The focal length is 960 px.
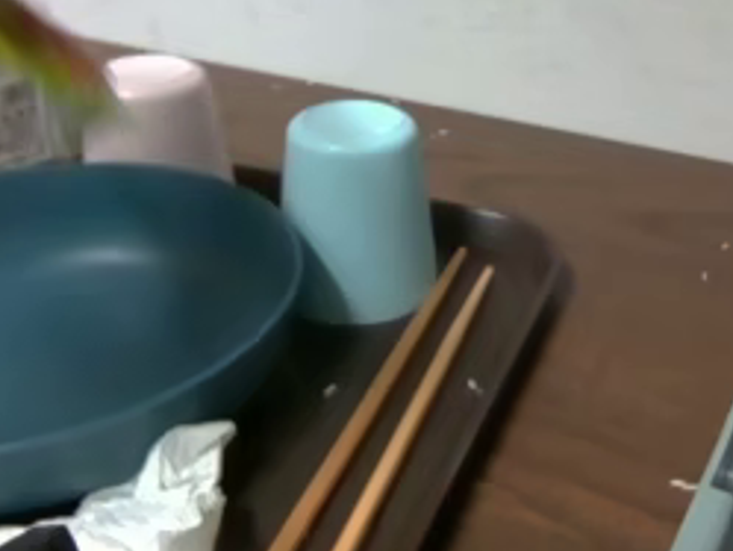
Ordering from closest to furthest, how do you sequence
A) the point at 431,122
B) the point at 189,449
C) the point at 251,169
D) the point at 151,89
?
the point at 189,449 < the point at 151,89 < the point at 251,169 < the point at 431,122

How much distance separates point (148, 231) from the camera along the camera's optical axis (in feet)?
1.551

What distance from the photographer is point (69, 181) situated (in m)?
0.474

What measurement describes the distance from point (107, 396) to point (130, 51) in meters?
0.451

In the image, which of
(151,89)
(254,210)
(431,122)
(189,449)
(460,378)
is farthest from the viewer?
(431,122)

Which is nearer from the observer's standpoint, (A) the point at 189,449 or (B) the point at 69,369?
(A) the point at 189,449

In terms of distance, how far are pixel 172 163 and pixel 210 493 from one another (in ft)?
0.686

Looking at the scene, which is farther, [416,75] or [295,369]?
[416,75]

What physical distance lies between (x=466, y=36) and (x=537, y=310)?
11.27 inches

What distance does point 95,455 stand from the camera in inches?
12.51

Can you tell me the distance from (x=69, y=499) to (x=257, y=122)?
378mm

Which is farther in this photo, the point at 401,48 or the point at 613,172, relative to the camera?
the point at 401,48

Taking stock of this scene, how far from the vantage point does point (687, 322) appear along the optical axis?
0.436 metres

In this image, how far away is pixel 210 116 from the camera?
0.487 m

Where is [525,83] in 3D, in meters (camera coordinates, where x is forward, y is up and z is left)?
(0.647, 0.131, -0.109)

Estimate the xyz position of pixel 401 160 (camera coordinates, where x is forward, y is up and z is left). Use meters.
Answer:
(0.416, 0.049, -0.017)

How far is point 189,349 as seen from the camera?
0.427 meters

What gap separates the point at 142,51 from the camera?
31.33 inches

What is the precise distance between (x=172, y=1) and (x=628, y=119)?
1.197ft

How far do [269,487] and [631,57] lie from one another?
38.3 cm

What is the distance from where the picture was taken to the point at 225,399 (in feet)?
1.122

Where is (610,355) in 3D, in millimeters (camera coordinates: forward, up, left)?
(417, -36, -109)

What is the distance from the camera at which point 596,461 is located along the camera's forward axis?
35.8 centimetres
